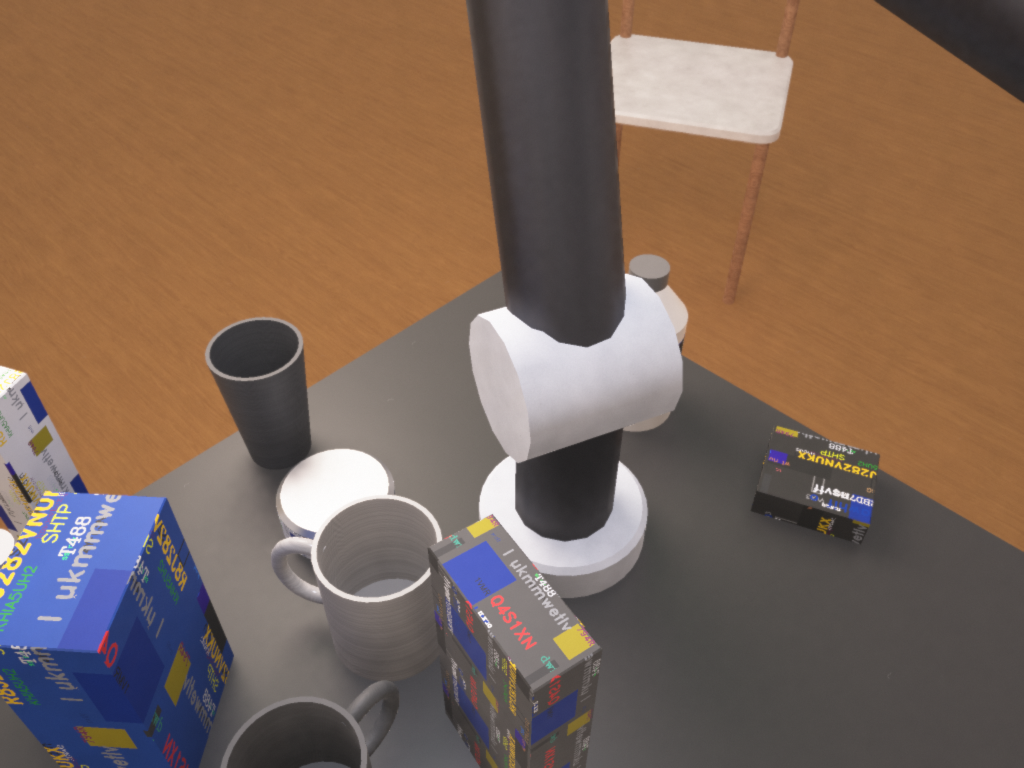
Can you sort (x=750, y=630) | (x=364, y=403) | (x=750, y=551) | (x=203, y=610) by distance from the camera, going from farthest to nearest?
(x=364, y=403)
(x=750, y=551)
(x=750, y=630)
(x=203, y=610)

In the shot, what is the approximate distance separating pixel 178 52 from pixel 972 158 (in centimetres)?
270.8

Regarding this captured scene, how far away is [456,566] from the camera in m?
0.42

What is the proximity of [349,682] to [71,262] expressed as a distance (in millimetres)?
2066

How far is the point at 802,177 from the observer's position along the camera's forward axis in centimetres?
259.1

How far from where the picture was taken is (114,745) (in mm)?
471

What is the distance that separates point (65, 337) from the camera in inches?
81.50

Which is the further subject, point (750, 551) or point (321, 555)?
point (750, 551)

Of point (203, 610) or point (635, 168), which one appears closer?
point (203, 610)

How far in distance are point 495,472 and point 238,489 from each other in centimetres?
20.2

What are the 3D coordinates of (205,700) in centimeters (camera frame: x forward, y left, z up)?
(53.3, 18.5, -19.1)

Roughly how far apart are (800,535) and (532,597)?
316 millimetres

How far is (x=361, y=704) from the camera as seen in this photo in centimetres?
48.3

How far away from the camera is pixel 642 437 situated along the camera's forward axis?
0.72 metres

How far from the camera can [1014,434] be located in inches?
72.95

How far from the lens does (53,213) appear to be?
2.45 meters

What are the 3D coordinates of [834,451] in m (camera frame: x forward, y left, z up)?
(0.677, -0.247, -0.052)

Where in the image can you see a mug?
[372, 566]
